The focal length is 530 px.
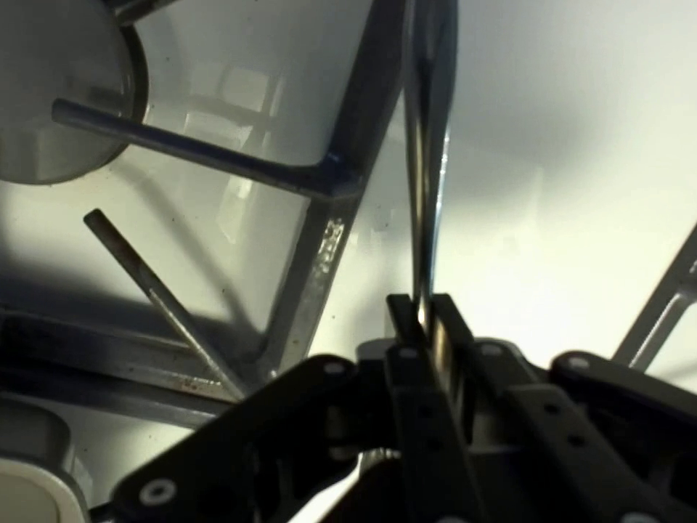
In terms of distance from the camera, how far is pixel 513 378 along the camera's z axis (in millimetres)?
117

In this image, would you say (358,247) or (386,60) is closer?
(386,60)

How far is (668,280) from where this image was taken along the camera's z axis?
0.782 ft

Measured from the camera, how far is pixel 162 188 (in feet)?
0.76

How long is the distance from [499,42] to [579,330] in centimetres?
13.0

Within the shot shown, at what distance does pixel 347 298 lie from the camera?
0.23m

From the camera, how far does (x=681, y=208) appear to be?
226 mm

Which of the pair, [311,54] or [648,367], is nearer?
[311,54]

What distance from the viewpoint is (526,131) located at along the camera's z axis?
20.9cm

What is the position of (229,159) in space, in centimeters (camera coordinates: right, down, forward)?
(-4.0, -3.4, 17.6)

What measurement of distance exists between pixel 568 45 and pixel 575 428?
0.15m

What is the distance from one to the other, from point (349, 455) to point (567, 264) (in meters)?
0.15

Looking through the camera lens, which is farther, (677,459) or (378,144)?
(378,144)

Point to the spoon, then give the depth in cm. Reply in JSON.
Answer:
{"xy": [431, 109], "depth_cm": 14.8}

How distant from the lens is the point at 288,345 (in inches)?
9.14

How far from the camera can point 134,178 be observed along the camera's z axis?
0.744ft

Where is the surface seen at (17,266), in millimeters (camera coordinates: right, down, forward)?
(-151, 2, 236)

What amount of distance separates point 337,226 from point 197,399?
10.3 cm
